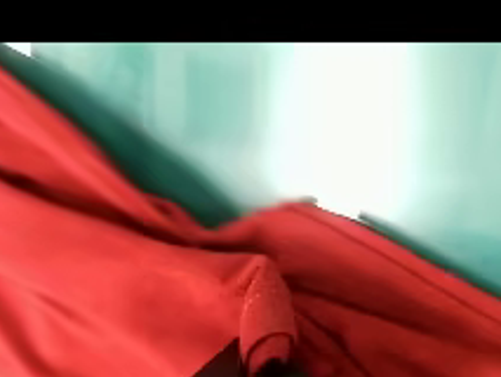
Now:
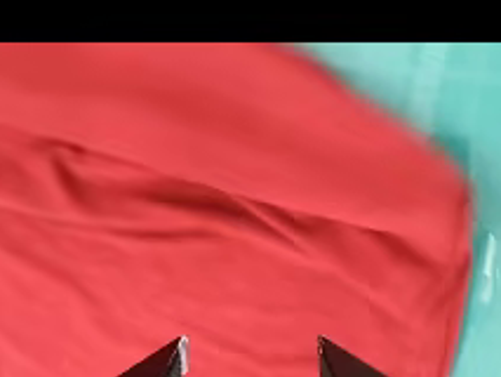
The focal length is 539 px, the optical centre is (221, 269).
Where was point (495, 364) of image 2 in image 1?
out of view
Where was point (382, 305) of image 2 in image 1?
out of view
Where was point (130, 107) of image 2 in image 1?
out of view
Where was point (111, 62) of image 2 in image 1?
out of view
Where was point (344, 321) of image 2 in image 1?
out of view
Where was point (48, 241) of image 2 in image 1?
out of view
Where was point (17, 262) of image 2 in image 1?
out of view
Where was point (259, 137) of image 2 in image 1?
out of view
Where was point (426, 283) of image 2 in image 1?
out of view
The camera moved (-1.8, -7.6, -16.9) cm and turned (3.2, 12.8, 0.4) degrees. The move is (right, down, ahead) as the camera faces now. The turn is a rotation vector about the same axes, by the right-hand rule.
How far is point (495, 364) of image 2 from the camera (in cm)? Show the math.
Match in image 1: out of view, so can't triangulate
Estimated depth ≈ 29.4 cm
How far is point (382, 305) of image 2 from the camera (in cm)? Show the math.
Match in image 1: out of view, so can't triangulate
Estimated depth ≈ 30.6 cm
